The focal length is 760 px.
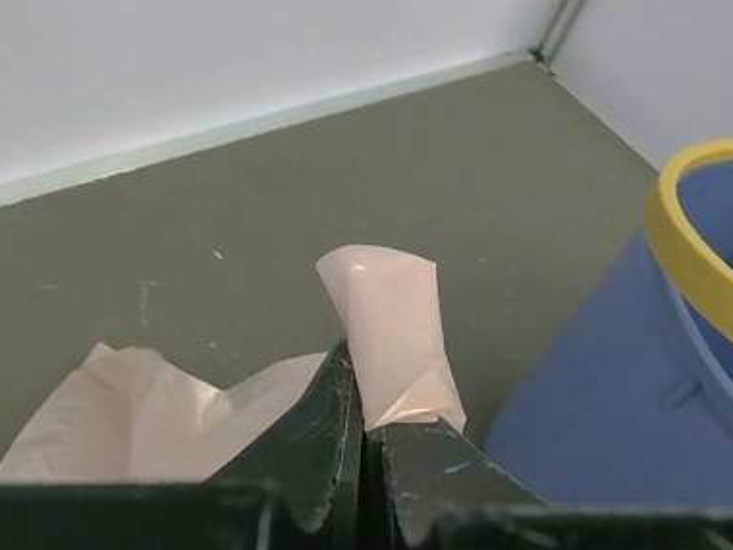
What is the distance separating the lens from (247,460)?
0.290 ft

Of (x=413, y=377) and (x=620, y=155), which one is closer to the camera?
(x=413, y=377)

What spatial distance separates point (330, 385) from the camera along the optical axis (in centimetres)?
11.6

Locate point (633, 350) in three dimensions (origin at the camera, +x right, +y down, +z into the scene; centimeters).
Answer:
(12.9, 3.6, 36.6)

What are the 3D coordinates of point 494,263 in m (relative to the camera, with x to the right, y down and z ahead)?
(0.123, -0.011, 0.728)

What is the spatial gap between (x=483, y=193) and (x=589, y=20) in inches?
14.00

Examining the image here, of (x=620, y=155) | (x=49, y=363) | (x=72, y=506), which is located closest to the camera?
(x=72, y=506)

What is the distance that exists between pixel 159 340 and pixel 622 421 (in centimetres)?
34.7

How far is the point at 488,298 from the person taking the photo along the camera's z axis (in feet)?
2.286

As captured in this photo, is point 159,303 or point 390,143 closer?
point 159,303

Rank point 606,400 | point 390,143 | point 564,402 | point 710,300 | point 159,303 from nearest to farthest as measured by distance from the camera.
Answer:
1. point 710,300
2. point 606,400
3. point 564,402
4. point 159,303
5. point 390,143

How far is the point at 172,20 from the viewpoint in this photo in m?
0.622

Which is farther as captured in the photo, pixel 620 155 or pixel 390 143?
pixel 620 155

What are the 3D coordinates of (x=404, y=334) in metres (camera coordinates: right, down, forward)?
(0.006, 0.010, 0.129)

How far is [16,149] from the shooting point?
0.622 metres

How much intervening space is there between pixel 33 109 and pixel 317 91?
30.2 cm

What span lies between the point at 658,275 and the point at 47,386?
407 millimetres

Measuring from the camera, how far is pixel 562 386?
428 mm

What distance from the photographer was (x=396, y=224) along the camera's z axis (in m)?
0.723

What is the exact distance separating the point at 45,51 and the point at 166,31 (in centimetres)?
10.3

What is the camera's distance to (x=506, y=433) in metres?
0.506

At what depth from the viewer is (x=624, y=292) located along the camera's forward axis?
38.1 cm

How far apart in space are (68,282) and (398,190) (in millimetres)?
327
